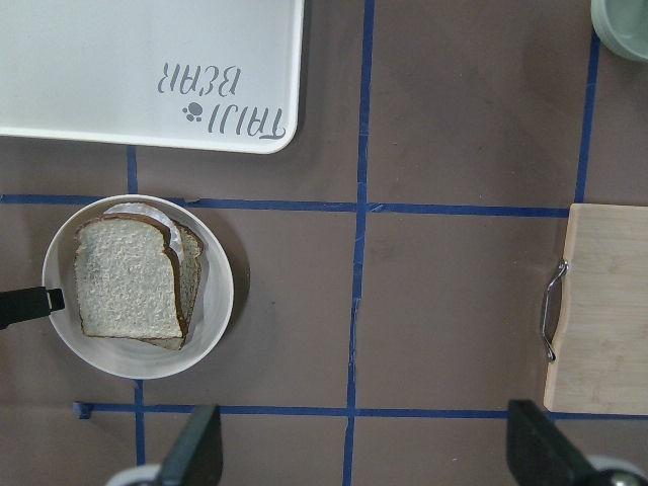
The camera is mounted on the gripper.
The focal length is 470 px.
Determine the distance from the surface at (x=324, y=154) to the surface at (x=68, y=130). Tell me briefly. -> A straight line from the surface at (x=324, y=154) to the surface at (x=68, y=130) would be 267mm long.
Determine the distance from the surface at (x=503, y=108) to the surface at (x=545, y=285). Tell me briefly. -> A straight line from the surface at (x=503, y=108) to the surface at (x=545, y=285) would be 198mm long.
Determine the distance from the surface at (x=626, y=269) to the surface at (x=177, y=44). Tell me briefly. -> A straight line from the surface at (x=626, y=269) to the surface at (x=177, y=44) would be 529mm long.
